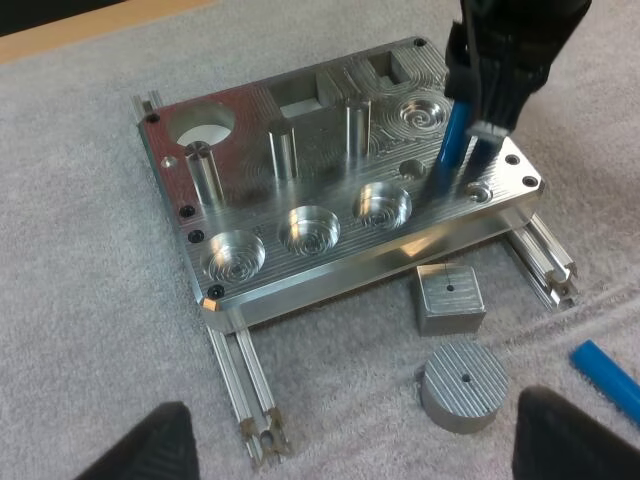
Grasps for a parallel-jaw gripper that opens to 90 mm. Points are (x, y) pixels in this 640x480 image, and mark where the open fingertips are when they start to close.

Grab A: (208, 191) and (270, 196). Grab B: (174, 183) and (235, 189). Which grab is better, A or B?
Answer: B

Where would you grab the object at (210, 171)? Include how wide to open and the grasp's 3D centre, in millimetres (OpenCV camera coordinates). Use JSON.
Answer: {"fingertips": [[177, 189], [235, 174]], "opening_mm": 39, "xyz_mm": [-83, -46, 401]}

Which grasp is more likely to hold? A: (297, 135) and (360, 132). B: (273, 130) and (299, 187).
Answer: B

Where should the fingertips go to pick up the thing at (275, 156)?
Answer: [[256, 161], [312, 155]]

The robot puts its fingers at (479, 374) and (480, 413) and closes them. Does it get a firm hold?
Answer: No

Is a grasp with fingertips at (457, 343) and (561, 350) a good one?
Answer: No

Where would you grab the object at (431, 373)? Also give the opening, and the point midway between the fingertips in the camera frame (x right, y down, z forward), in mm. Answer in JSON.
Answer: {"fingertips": [[407, 367], [515, 419]], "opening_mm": 71, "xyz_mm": [80, 89, 384]}

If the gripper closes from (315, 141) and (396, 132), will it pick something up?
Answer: Yes

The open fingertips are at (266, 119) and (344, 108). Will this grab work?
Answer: No

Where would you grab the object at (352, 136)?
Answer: [[328, 135], [383, 136]]

